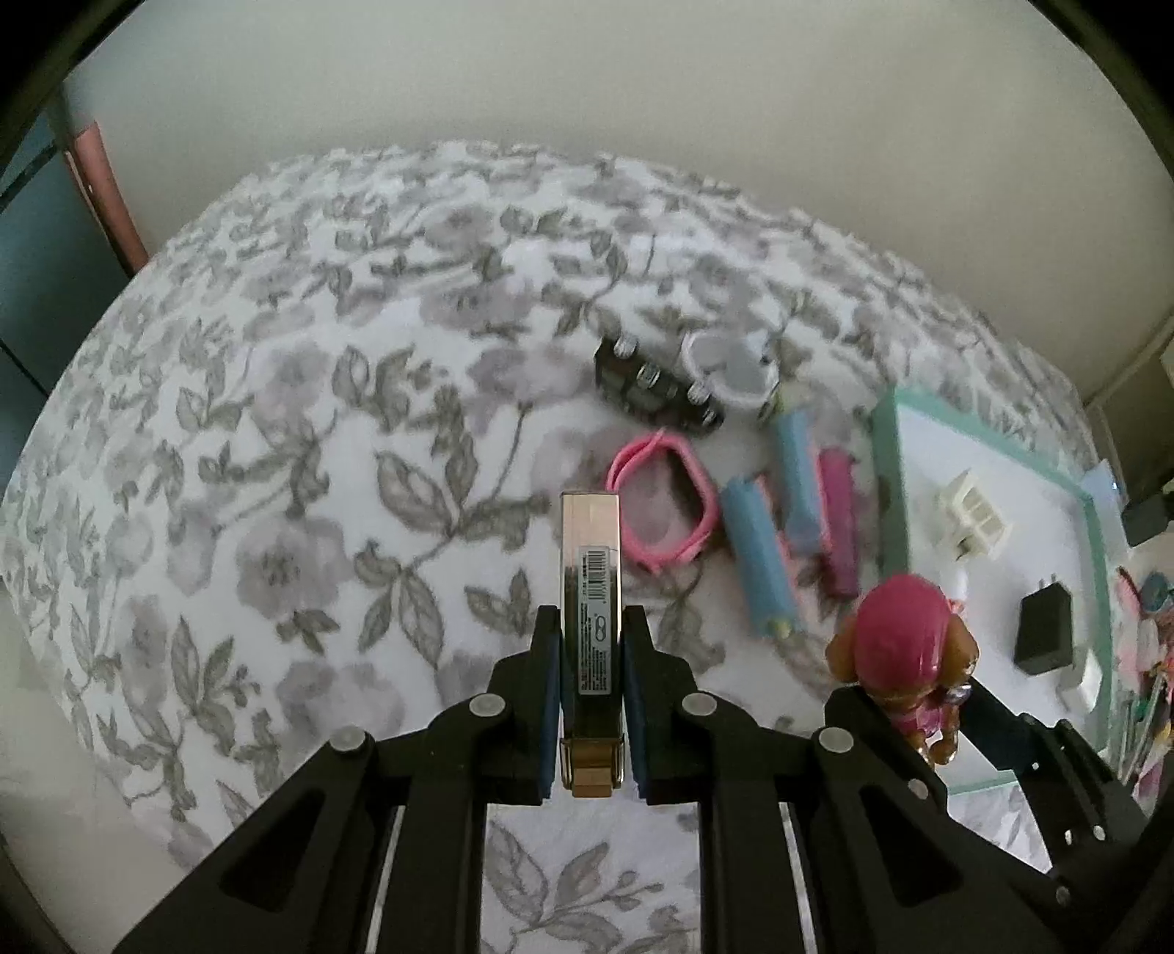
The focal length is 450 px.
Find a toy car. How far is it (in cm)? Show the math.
Pixel: (633, 382)
Edge pixels: (595, 353), (713, 429)
Span in pixels = √((713 - 595)² + (429 - 353)²) = 140 px
Physical span ≈ 6.9 cm
Distance from the camera = focal length · physical span / span in pixels = 450 · 6.9 / 140 = 22.2 cm
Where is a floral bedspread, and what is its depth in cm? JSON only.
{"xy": [279, 518], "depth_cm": 19.8}
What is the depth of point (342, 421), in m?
0.224
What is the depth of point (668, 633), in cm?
18.9
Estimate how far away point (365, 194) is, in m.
0.336
